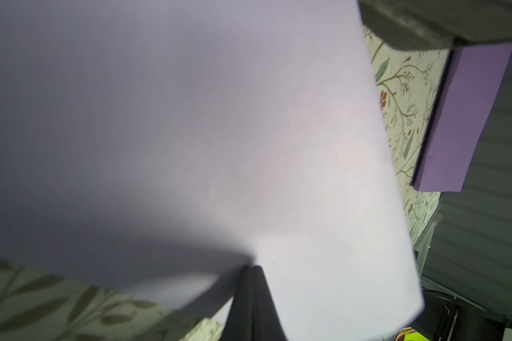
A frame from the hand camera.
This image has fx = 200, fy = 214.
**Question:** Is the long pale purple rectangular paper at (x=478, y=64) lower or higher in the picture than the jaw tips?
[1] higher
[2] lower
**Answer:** 1

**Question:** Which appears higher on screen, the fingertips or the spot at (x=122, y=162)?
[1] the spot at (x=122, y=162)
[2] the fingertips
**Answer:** 1

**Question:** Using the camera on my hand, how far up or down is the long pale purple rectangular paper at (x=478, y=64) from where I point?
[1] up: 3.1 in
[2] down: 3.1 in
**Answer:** 1

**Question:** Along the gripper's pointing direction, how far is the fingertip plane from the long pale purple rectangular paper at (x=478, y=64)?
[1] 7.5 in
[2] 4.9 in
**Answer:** 1

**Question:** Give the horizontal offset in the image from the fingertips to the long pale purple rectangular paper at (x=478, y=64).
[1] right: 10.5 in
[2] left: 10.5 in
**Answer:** 1

